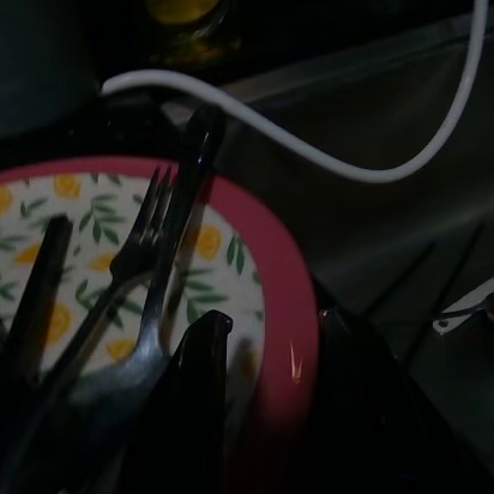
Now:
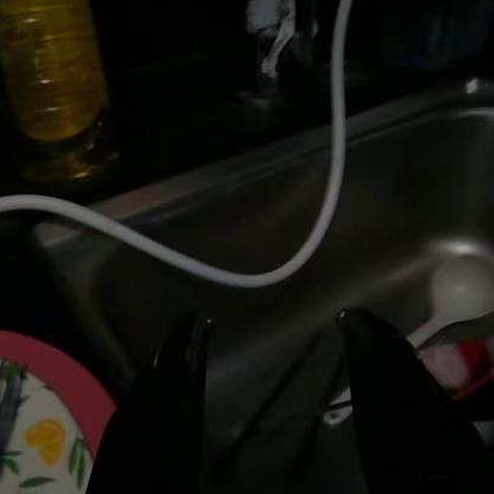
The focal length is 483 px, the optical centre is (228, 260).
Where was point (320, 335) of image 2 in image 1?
[433, 248]
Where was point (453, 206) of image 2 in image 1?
out of view
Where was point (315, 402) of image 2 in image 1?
[424, 311]
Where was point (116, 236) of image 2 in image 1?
[240, 116]
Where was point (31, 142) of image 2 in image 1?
[160, 22]
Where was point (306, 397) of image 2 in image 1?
[415, 305]
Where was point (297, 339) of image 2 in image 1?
[408, 251]
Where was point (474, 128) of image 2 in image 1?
out of view
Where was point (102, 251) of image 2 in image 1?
[226, 129]
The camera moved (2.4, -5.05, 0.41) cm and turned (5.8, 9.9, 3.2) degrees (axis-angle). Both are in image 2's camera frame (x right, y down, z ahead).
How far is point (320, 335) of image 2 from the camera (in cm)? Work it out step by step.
Same point in image 1: (433, 248)
Lens distortion: small
Corrected for the turn = (433, 248) rotated by (-5.8, -9.9, -3.2) degrees = (341, 288)
Disparity in y = 288 - 335 = -47 px
Pixels from centre = 288 - 260 = 28 px
Depth = (focal length * move down - pixels from centre * move ahead) / disparity = (483 * (-5.05) - 28 * 0.41) / (-47) = (-2439.15 - 11.48) / (-47) = -2450.63 / (-47) = 52.1 cm
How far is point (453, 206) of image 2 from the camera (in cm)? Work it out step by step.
Same point in image 1: out of view, so can't triangulate
Depth by eye ~ 57.3 cm
